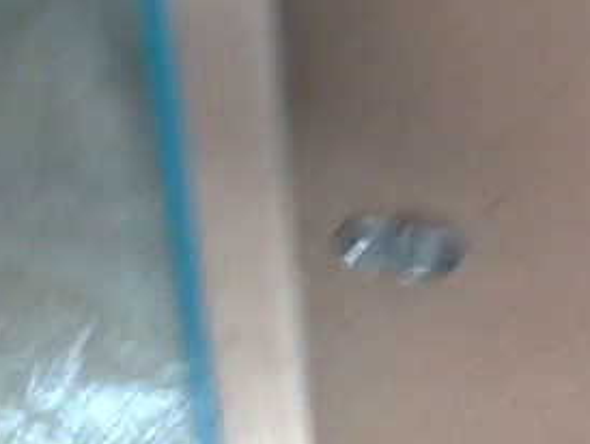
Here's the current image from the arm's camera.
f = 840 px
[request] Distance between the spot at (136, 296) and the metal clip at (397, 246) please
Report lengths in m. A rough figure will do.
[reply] That's roughly 0.05 meters.
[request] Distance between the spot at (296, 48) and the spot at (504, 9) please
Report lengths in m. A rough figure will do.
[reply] That's roughly 0.04 meters.
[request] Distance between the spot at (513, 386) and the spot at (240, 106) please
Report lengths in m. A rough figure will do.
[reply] That's roughly 0.08 meters.
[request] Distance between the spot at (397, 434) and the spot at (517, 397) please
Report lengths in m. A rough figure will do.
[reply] That's roughly 0.03 meters.
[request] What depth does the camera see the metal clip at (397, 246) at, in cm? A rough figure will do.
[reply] I'd say 15 centimeters.
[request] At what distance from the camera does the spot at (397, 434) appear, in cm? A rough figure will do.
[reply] Close to 16 centimeters.
